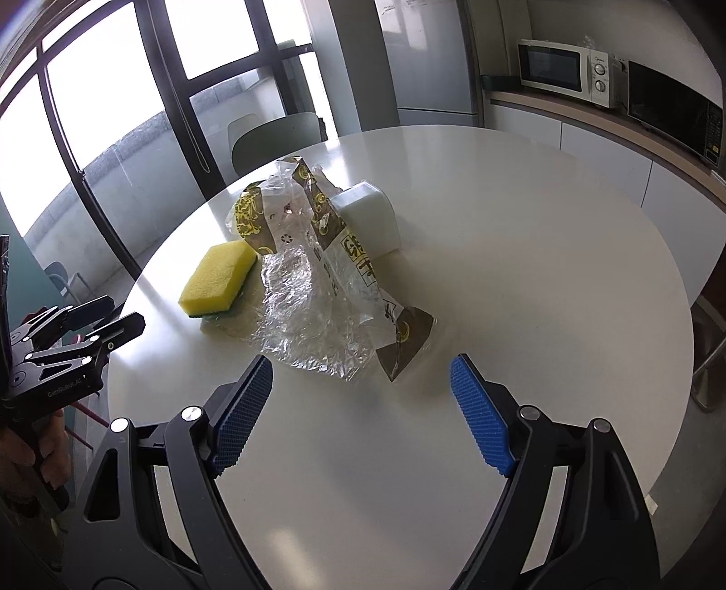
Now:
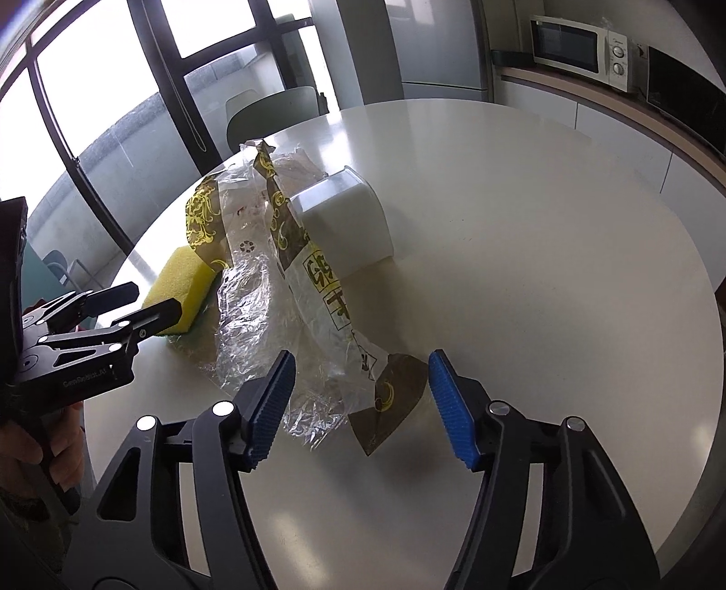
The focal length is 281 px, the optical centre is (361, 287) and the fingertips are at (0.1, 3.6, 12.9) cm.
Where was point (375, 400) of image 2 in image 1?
[396, 335]
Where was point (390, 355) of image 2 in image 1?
[405, 307]
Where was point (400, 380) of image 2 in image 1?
[414, 321]
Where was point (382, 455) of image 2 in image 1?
[402, 383]
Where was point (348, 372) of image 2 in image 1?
[375, 317]
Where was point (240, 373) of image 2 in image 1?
[281, 333]
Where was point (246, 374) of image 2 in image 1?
[287, 332]
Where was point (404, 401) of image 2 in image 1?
[418, 336]
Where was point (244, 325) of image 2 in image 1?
[287, 295]
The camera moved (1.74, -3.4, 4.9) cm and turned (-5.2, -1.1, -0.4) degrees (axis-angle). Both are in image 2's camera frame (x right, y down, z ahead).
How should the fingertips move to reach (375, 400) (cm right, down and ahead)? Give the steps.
In image 1: (396, 335)
Lens distortion: small
With the camera's turn undone = (396, 335) rotated by (5.2, 1.1, 0.4) degrees = (401, 309)
Parallax in y = 309 - 400 = -91 px
Pixels from centre = 309 - 287 = 22 px
Depth = (focal length · move down - pixels from centre · move ahead) / parallax = (281 · (-3.4) - 22 · 4.9) / (-91) = (-955.4 - 107.8) / (-91) = -1063.2 / (-91) = 11.7 cm
Right of the camera ≈ 0.6 cm
Down from the camera ≈ 4.9 cm
From the fingertips = (right, down, depth) - fingertips = (0.6, 4.9, 11.7) - (0.1, 3.6, 12.9) = (0.5, 1.3, -1.2) cm
Between the fingers? yes
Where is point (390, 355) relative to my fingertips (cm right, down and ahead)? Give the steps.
In image 1: (405, 307)
Lens distortion: small
With the camera's turn undone = (405, 307) rotated by (5.2, 1.1, 0.4) degrees = (410, 282)
Parallax in y = 282 - 355 = -73 px
Pixels from centre = 282 - 287 = -5 px
Depth = (focal length · move down - pixels from centre · move ahead) / parallax = (281 · (-3.4) - (-5) · 4.9) / (-73) = (-955.4 - (-24.5)) / (-73) = -930.9 / (-73) = 12.8 cm
Right of the camera ≈ 1.4 cm
Down from the camera ≈ 3.2 cm
From the fingertips = (right, down, depth) - fingertips = (1.4, 3.2, 12.8) - (0.1, 3.6, 12.9) = (1.3, -0.4, -0.1) cm
Between the fingers? yes
